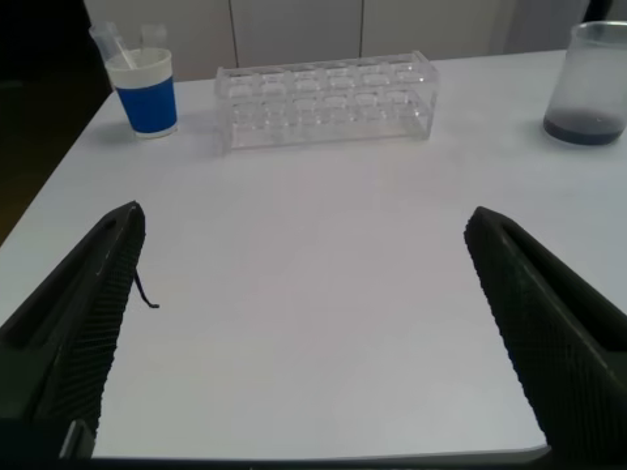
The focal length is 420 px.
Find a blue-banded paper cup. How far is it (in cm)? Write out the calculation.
Location: (144, 84)
Endpoints: (140, 67), (155, 136)
Size in the image = √((155 − 140)² + (136 − 67)²) = 71 px
True size ≈ 8.5 cm
Depth = focal length × true size ÷ size in the image = 420 × 8.5 ÷ 71 = 50.3 cm
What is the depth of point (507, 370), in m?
0.262
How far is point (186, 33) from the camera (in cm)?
125.9
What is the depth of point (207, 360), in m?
0.285
